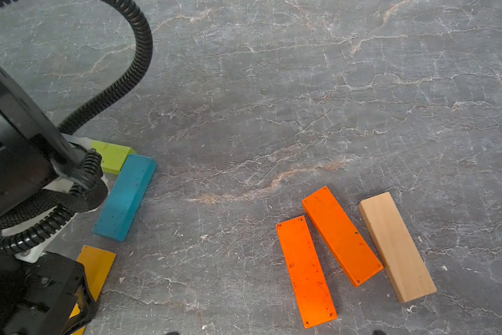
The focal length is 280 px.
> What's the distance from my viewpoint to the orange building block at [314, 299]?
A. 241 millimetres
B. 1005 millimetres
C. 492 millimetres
A. 241 millimetres
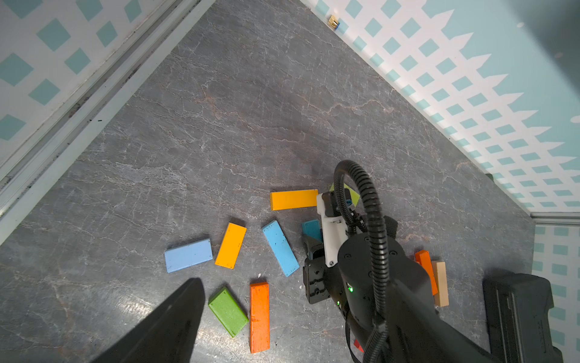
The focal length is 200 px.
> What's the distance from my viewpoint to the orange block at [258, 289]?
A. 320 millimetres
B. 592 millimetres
A. 320 millimetres
